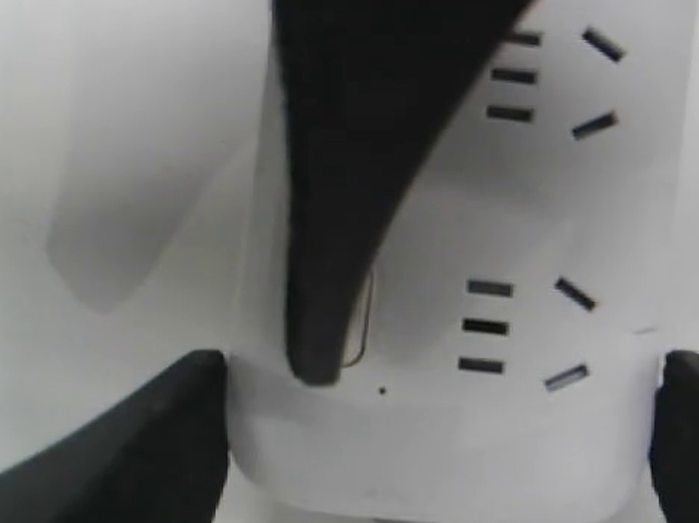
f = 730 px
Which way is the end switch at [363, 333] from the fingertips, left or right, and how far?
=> 1.4 cm left.
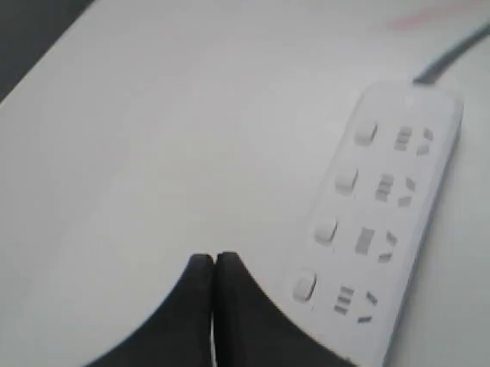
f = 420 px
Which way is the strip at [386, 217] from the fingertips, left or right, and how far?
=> 11.3 cm right.
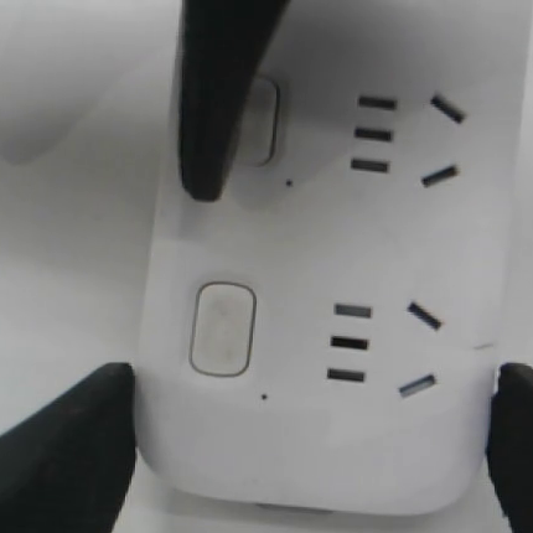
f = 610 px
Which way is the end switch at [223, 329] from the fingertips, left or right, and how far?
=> 1.8 cm left.
